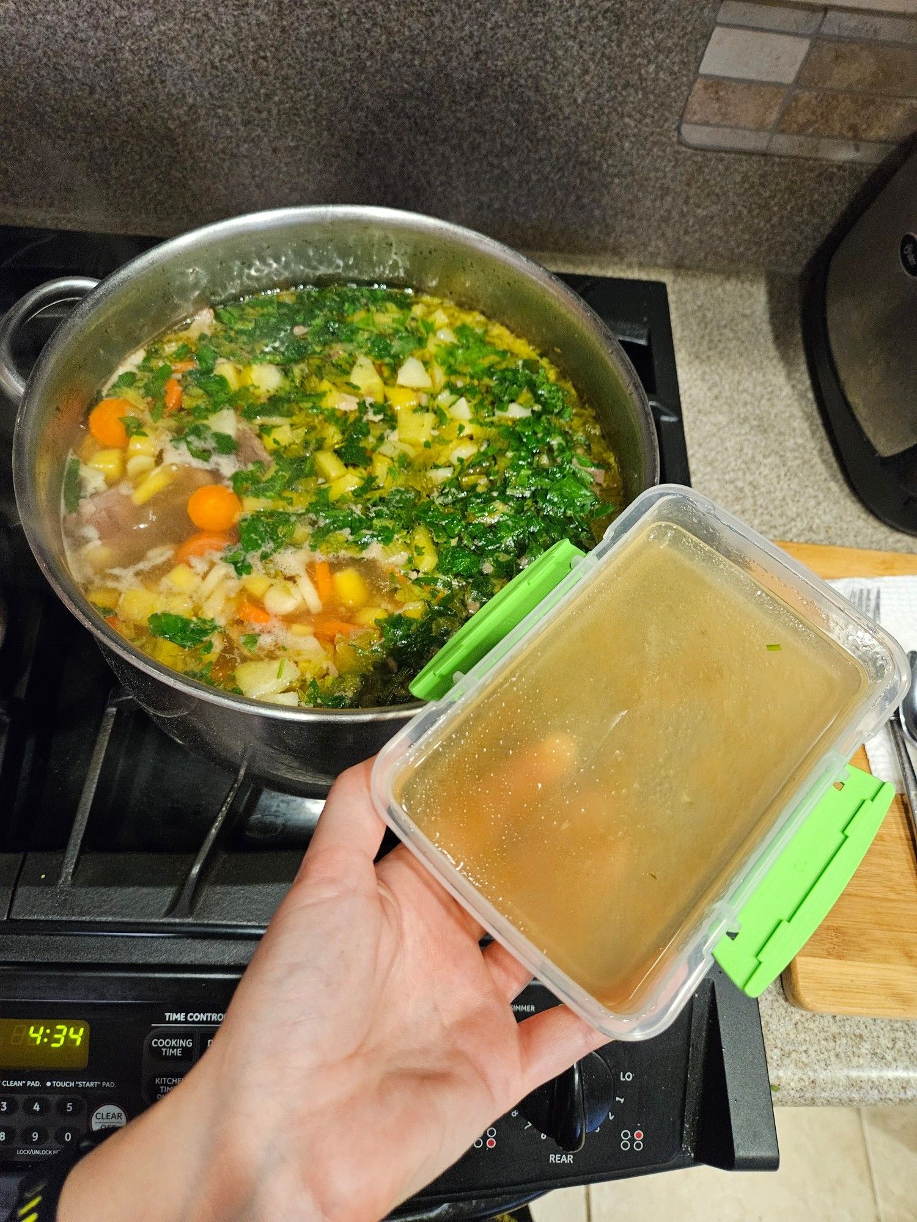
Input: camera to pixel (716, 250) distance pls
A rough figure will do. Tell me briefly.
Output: That's 71 cm.
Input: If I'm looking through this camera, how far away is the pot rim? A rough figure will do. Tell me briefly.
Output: Approximately 56 cm.
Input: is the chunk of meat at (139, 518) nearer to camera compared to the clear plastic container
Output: No.
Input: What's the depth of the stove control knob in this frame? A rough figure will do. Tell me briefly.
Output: 44 cm, roughly.
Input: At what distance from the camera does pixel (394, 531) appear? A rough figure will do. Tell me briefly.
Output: About 56 cm.
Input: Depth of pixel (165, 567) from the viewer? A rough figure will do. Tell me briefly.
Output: 55 cm.
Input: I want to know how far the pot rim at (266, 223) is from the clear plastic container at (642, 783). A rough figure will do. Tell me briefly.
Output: Roughly 36 cm in a straight line.
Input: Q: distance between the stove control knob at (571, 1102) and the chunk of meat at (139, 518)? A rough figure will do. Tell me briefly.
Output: Estimated: 36 cm.
